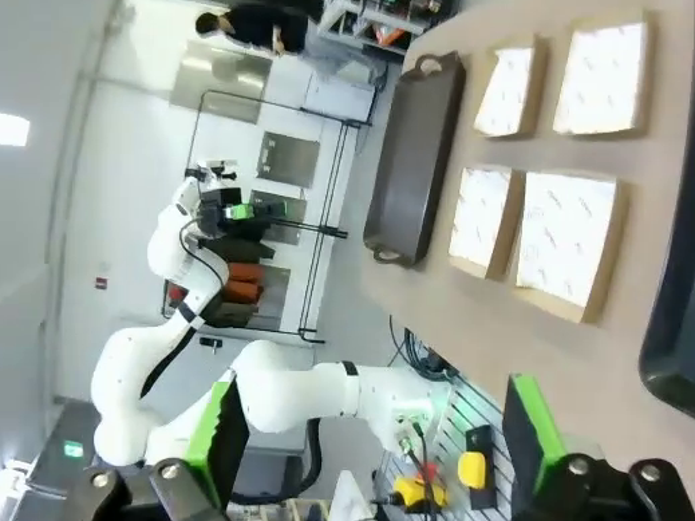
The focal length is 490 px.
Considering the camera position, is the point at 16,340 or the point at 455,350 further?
the point at 16,340

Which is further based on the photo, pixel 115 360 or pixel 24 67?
pixel 24 67

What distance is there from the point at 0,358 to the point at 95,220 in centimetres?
158.8

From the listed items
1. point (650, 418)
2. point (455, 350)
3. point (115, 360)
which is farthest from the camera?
point (115, 360)

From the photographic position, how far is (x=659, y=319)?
0.335 meters

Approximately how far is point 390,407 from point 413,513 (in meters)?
0.223

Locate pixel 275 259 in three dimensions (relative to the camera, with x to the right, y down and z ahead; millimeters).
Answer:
(-655, -11, 4373)

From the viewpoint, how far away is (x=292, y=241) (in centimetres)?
439.1

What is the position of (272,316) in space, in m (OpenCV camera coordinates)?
(-0.693, 0.519, 4.432)

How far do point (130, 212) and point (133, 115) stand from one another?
85.1 cm

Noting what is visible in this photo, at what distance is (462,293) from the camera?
687 mm

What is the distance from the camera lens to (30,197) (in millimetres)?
2948

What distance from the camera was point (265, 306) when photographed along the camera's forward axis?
4402 millimetres

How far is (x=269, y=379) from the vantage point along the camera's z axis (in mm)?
869

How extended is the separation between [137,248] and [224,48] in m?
1.939

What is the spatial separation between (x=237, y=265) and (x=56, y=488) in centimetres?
242.4

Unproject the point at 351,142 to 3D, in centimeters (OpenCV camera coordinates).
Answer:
(3.4, -108.9, 440.6)

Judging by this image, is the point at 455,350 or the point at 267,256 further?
the point at 267,256

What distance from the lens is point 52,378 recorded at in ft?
12.586

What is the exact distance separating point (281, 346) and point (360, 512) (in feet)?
11.527

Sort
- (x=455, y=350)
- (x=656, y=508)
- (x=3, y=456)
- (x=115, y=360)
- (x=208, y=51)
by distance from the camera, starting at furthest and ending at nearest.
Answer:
(x=208, y=51) > (x=3, y=456) > (x=115, y=360) > (x=455, y=350) > (x=656, y=508)

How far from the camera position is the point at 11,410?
287.6 cm

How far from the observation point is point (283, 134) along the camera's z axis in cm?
424.1
